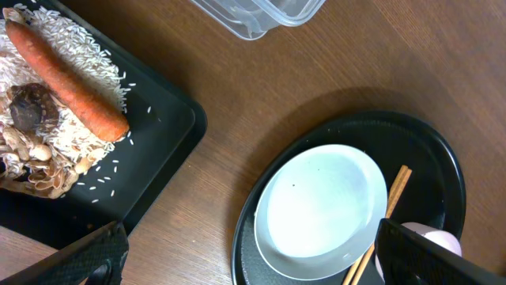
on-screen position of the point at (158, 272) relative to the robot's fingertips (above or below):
below
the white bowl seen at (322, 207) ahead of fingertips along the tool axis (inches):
7.9
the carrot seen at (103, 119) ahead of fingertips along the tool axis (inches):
5.6
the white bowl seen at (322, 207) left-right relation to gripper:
right
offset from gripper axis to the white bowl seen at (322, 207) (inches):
3.6 right, then 6.1 down
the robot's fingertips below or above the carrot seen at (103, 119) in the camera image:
below
